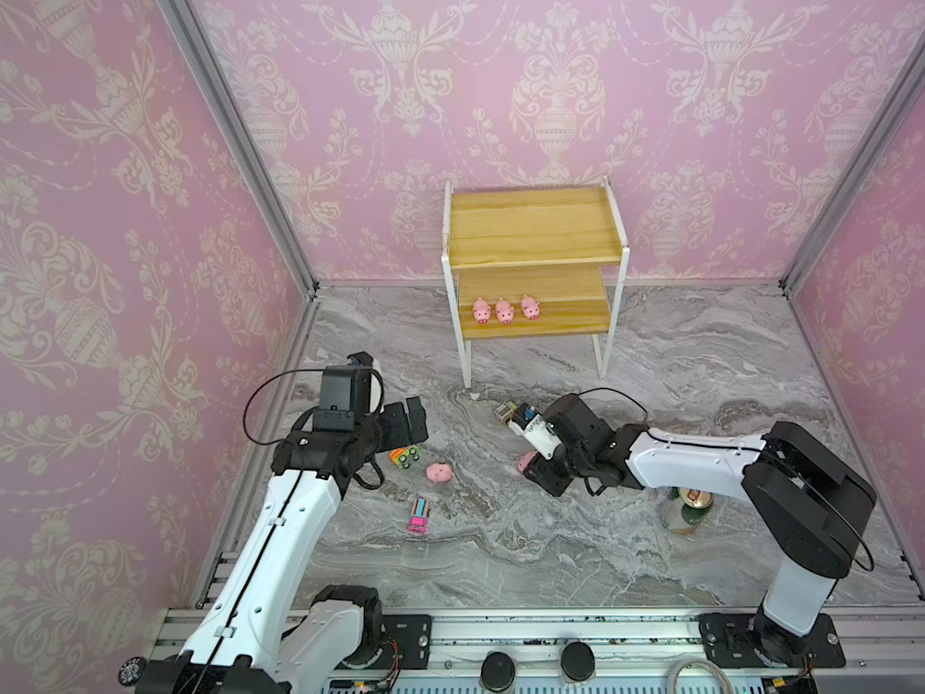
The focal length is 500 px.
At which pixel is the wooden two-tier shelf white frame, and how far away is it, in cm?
(517, 263), 80.3 cm
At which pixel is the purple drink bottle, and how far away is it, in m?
(138, 675), 0.383 m
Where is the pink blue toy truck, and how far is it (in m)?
(419, 510), 0.853 m
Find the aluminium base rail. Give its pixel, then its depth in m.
(500, 638), 0.769 m
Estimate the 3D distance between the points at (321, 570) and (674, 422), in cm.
68.8
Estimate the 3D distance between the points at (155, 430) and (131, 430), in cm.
5.6
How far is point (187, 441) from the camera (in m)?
0.836
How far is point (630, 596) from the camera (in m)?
0.798
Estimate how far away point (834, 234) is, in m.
1.122
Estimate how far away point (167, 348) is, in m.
0.792
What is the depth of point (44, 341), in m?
0.590
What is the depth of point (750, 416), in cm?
100.6
